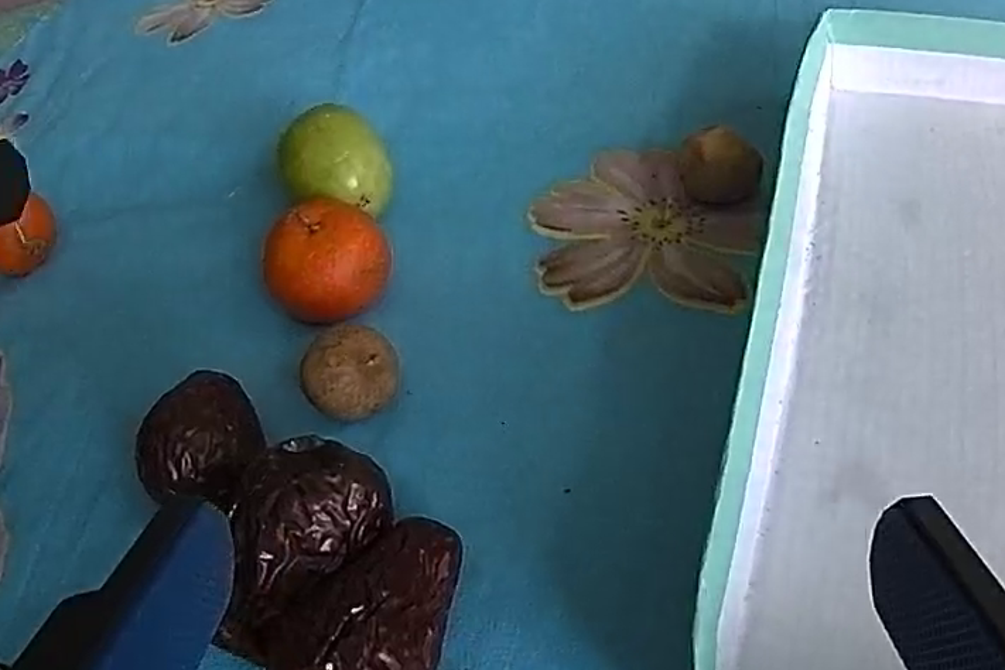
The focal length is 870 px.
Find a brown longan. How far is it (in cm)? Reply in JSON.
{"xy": [349, 369], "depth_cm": 22.3}
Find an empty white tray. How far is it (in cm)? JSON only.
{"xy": [747, 427], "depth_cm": 17.6}
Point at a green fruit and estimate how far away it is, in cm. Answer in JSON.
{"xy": [338, 156], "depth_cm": 27.9}
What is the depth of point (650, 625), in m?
0.18
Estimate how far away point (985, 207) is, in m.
0.24
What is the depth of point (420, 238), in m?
0.28
